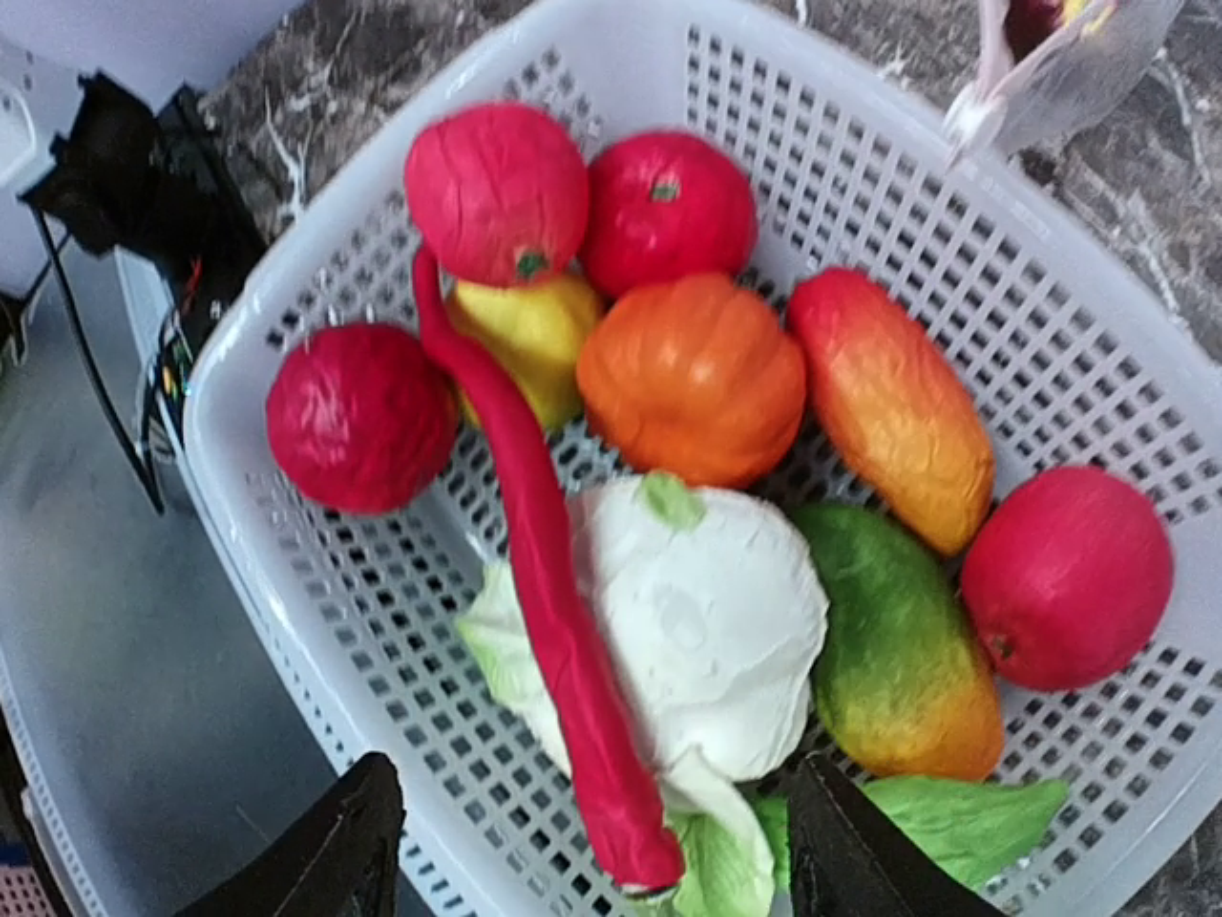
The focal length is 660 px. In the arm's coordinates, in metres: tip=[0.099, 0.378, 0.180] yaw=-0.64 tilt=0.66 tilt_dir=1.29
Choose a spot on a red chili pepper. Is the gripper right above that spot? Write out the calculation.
Red chili pepper: pixel (617, 793)
Spot straight below the gripper: (676, 691)
Error right in the picture ≈ -0.013 m
Error up in the picture ≈ -0.026 m
Picture right, in the arm's axes = (cos(yaw), sin(yaw)) = (cos(-0.64), sin(-0.64)) = (0.802, -0.597)
Picture up, in the arm's axes = (-sin(yaw), cos(yaw)) = (0.597, 0.802)
Move = error right × picture right + error up × picture up = -0.013 × (0.802, -0.597) + (-0.026) × (0.597, 0.802) = (-0.026, -0.013) m
Target = tip + move = (0.099, 0.378) + (-0.026, -0.013) = (0.073, 0.365) m
Length of the move = √((-0.026)² + (-0.013)²) = 0.029 m
Lined up (within 0.02 m)? 0.029 ≥ 0.02, so no
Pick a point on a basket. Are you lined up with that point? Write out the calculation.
Basket: pixel (1075, 363)
Spot straight below the gripper: (676, 691)
Error right in the picture ≈ 0.131 m
Error up in the picture ≈ 0.092 m
Picture right, in the arm's axes = (cos(yaw), sin(yaw)) = (cos(-0.64), sin(-0.64)) = (0.802, -0.597)
Picture up, in the arm's axes = (-sin(yaw), cos(yaw)) = (0.597, 0.802)
Move = error right × picture right + error up × picture up = 0.131 × (0.802, -0.597) + 0.092 × (0.597, 0.802) = (0.160, -0.004) m
Target = tip + move = (0.099, 0.378) + (0.160, -0.004) = (0.259, 0.374) m
Length of the move = √(0.160² + (-0.004)²) = 0.160 m
Lined up (within 0.02 m)? 0.160 ≥ 0.02, so no
